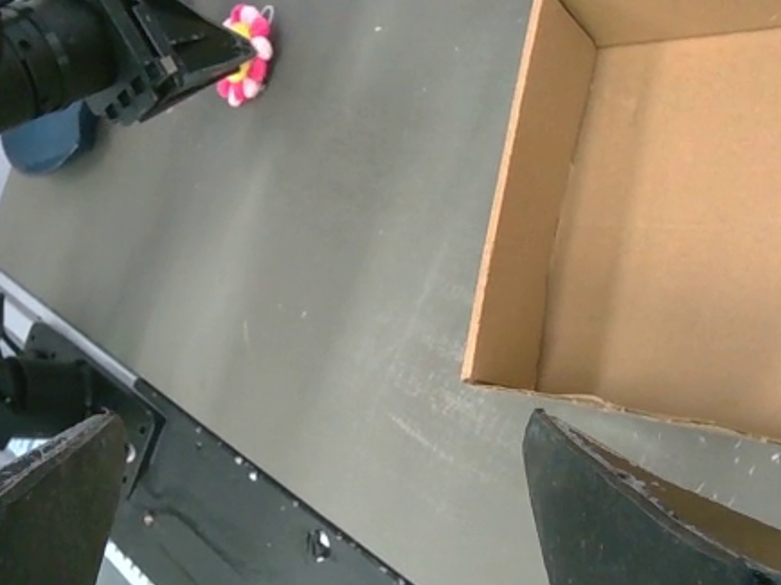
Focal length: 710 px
If this photo were flipped horizontally, which side would the plush flower @ (247, 20) be on, right or left?
Right

Would the plush flower @ (247, 20) survive a crop that discards everything to the left of the gripper?
No

